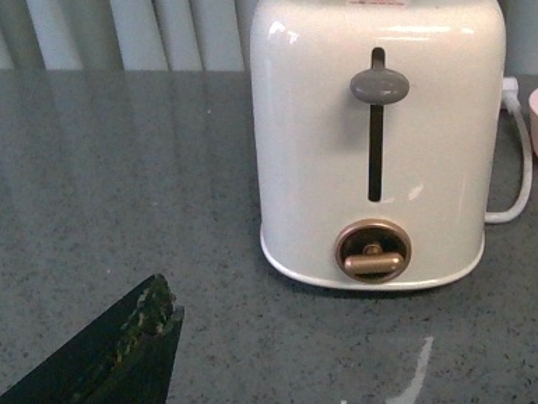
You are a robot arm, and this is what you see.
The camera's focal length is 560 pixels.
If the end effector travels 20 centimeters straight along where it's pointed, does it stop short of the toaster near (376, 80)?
nope
